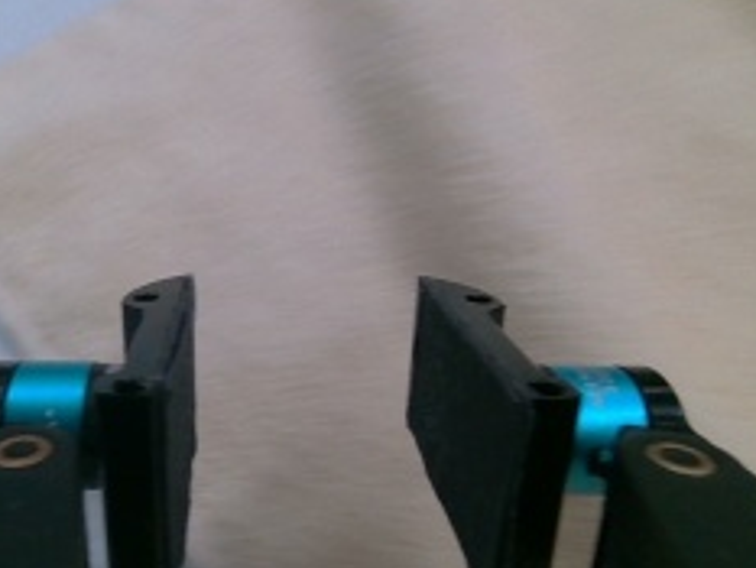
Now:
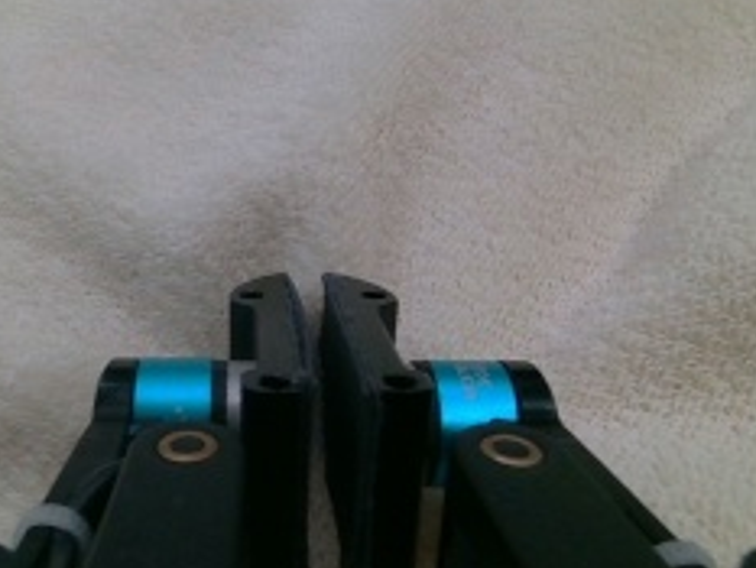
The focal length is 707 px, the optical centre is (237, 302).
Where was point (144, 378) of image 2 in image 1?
on the gripper
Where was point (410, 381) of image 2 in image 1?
on the gripper
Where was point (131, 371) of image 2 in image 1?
on the gripper
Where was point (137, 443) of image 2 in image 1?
on the gripper
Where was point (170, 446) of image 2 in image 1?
on the gripper
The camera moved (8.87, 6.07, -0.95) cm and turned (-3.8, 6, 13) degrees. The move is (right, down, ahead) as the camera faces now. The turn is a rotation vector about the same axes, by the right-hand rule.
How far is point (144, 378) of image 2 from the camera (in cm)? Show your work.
Same point in image 1: it moves with the camera, so can't triangulate
Depth ≈ 8.6 cm
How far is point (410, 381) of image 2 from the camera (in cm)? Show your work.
Same point in image 1: it moves with the camera, so can't triangulate
Depth ≈ 8.0 cm
